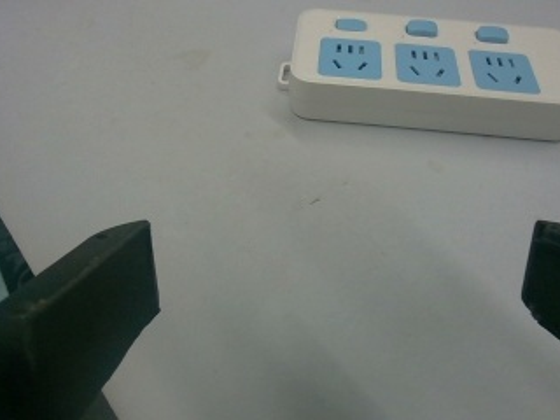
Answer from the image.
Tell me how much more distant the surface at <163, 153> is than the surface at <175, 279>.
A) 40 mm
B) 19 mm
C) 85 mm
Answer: A) 40 mm
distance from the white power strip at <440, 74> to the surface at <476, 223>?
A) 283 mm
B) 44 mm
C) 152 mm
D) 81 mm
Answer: D) 81 mm
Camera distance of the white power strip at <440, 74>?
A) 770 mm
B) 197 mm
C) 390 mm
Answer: B) 197 mm
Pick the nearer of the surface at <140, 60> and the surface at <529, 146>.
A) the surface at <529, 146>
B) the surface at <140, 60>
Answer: A) the surface at <529, 146>
